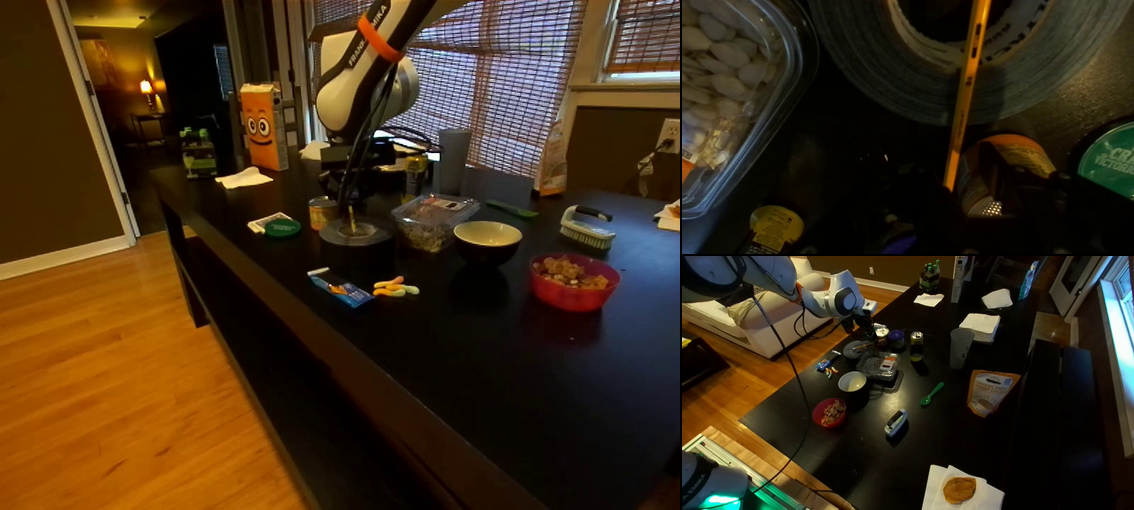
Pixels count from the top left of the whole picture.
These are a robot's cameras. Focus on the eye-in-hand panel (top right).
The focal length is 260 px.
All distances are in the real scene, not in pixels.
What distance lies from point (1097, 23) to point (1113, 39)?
7.0 centimetres

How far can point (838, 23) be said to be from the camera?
13.0 cm

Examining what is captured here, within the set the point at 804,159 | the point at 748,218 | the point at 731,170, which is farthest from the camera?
the point at 748,218

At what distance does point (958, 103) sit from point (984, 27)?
4.1 cm

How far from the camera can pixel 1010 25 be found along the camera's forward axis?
0.496 ft

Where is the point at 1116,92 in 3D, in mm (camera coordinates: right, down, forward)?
(157, -28, 198)

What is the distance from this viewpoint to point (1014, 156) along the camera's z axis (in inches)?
7.45

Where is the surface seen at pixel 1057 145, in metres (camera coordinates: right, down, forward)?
(0.128, 0.014, 0.226)

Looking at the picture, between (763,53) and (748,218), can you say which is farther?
(748,218)

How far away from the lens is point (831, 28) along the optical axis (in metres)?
0.131

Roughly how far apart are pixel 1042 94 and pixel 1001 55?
0.114ft

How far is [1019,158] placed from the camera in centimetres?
18.7

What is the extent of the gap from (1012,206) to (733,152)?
155 millimetres

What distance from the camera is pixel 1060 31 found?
0.421ft

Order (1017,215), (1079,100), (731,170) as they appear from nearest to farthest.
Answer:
(1017,215)
(731,170)
(1079,100)

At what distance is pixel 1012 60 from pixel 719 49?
0.504ft

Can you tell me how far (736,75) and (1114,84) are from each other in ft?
0.835

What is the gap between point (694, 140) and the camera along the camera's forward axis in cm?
15.9

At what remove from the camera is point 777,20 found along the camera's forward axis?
0.358 ft

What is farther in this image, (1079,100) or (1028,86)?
(1079,100)

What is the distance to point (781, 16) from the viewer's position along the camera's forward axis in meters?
0.108

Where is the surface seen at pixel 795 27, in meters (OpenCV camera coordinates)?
(-0.049, -0.043, 0.110)

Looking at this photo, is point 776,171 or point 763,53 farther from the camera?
point 776,171
